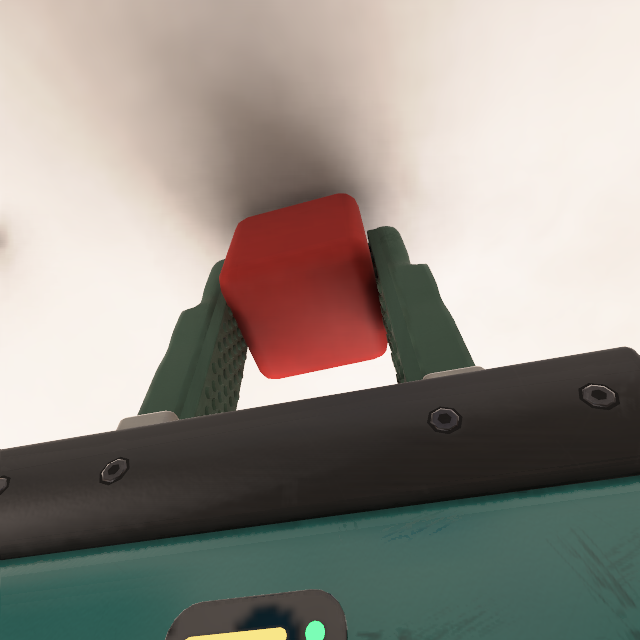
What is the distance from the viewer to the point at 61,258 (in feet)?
0.573

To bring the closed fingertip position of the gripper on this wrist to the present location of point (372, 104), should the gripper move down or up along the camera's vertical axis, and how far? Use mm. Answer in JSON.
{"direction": "up", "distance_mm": 54}

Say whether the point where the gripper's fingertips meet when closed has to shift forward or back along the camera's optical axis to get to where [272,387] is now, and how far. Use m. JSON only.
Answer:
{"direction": "forward", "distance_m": 0.071}

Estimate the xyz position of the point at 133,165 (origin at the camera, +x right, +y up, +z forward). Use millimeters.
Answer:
(-68, 56, 153)

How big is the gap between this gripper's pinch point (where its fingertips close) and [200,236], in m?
0.050

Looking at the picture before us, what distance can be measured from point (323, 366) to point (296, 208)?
2.12 inches

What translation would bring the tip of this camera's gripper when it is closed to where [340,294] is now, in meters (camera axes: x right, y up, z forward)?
(0.010, -0.012, -0.032)

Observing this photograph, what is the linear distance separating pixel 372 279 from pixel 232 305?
0.136 ft

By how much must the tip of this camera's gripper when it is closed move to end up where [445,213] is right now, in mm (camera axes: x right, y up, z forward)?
(54, 23, 15)

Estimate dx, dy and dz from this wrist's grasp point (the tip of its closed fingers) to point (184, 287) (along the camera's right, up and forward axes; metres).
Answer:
(-0.056, -0.005, 0.033)

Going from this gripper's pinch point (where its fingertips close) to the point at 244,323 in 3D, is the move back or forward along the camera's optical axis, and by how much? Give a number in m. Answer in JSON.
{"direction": "back", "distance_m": 0.026}

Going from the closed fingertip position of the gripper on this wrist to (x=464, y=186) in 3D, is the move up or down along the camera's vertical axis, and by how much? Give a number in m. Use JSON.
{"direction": "up", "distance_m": 0.032}

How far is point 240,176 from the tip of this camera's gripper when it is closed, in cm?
4.3

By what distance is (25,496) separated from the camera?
6.4 cm

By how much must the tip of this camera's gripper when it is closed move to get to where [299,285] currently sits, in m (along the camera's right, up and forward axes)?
(-0.002, -0.009, -0.034)

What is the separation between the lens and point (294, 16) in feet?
0.419

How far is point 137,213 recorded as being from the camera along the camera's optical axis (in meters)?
0.164

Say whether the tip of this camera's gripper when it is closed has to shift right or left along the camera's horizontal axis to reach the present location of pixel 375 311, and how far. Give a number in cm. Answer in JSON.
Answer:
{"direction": "right", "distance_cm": 2.1}

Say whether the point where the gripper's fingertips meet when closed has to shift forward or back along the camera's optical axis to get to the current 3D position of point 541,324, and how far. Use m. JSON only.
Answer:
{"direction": "forward", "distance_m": 0.049}

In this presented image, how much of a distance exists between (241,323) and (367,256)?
42 millimetres
